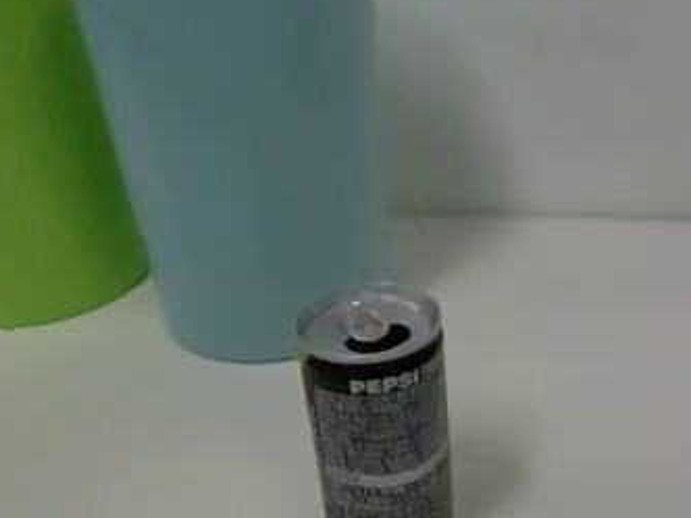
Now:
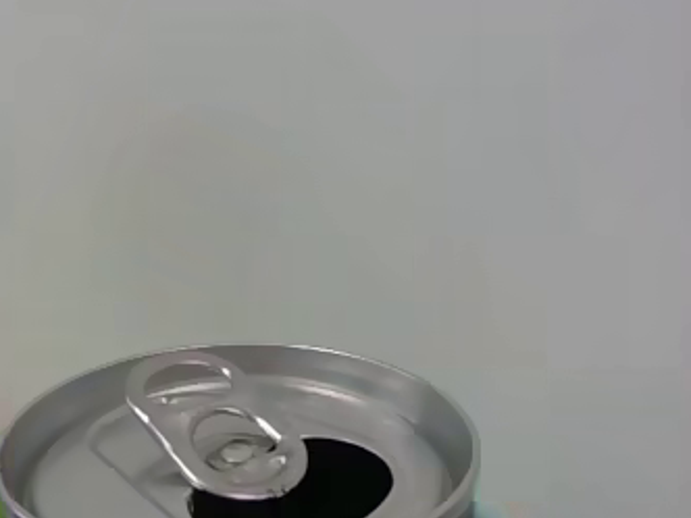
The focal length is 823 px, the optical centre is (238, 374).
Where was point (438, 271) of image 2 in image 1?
out of view
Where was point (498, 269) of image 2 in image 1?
out of view
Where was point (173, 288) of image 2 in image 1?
out of view
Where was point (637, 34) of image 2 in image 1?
out of view
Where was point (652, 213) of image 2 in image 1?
out of view
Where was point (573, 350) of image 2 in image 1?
out of view
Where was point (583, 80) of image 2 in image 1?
out of view
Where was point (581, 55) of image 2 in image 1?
out of view
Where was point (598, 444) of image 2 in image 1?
out of view
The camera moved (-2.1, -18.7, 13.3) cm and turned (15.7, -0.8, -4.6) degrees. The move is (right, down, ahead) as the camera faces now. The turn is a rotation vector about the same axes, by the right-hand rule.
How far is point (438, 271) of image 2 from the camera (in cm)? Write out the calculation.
Same point in image 1: out of view, so can't triangulate
Depth by eye ≈ 42.0 cm
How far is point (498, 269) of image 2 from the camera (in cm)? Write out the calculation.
Same point in image 1: out of view, so can't triangulate
Depth by eye ≈ 40.6 cm
